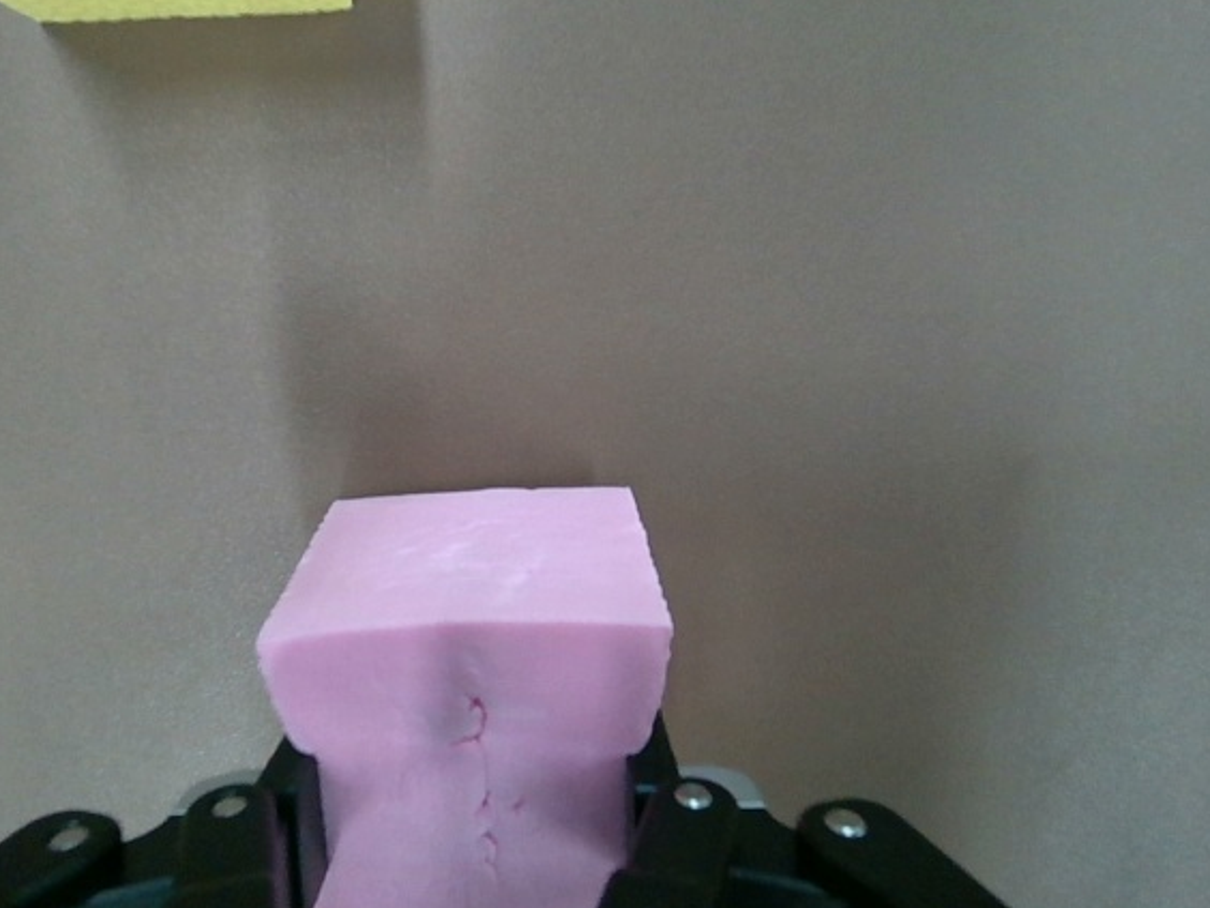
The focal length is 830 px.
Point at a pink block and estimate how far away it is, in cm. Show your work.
Location: (462, 647)
Opposite edges: (277, 709), (655, 709)
Apparent size = 655 - 277 = 378 px
Physical size ≈ 5.4 cm
Distance from the camera = focal length · physical size / apparent size = 830 · 5.4 / 378 = 11.9 cm
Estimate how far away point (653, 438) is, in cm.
18.2
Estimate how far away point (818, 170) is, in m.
0.173
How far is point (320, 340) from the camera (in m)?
0.173
